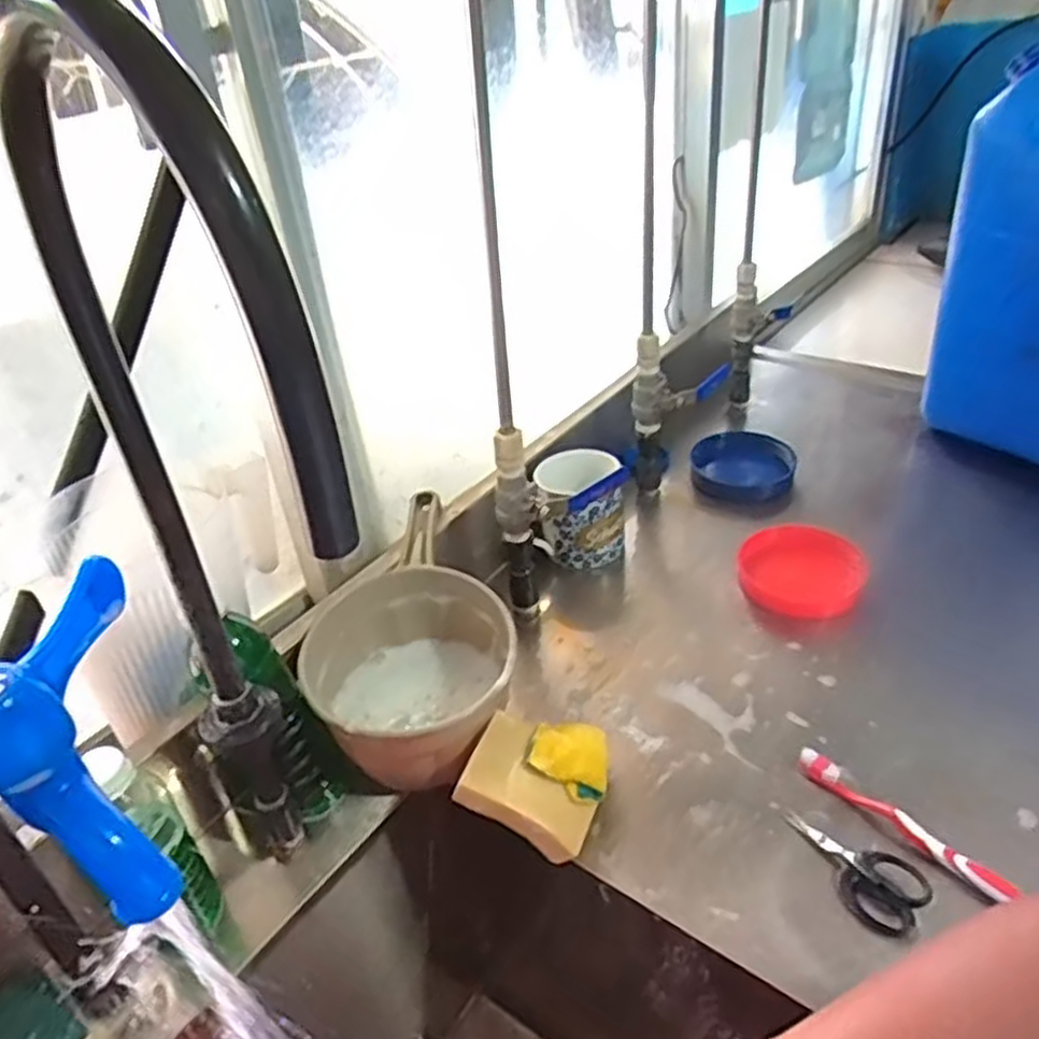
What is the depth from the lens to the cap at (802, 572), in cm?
84.0
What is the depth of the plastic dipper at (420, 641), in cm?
73.0
